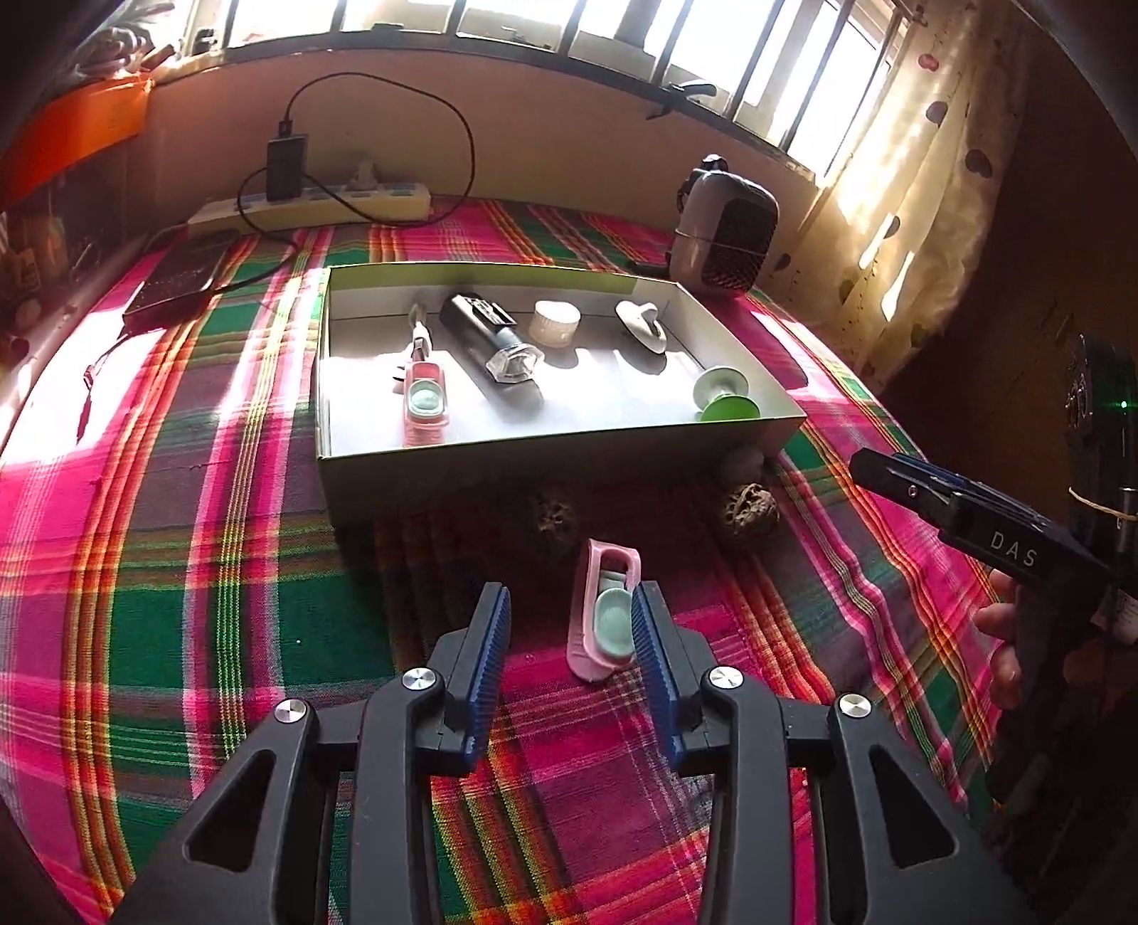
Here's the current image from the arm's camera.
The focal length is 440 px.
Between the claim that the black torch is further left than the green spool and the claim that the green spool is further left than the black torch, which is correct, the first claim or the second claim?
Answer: the first claim
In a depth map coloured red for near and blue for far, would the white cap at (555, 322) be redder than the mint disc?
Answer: no
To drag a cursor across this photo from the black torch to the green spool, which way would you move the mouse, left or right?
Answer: right
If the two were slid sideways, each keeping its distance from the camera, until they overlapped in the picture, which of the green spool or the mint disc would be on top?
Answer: the mint disc
